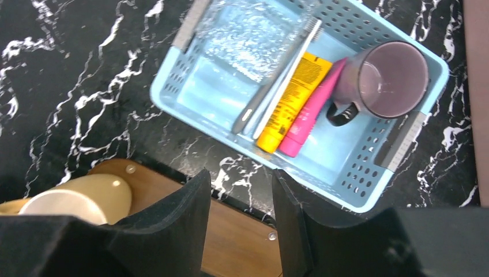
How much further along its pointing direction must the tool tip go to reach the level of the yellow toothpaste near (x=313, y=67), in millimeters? 215 mm.
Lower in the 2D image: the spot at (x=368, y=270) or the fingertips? The spot at (x=368, y=270).
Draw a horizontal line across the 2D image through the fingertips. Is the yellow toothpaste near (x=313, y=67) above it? Yes.
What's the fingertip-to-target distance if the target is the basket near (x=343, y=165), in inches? 11 in.
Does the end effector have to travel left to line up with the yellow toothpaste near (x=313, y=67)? No.
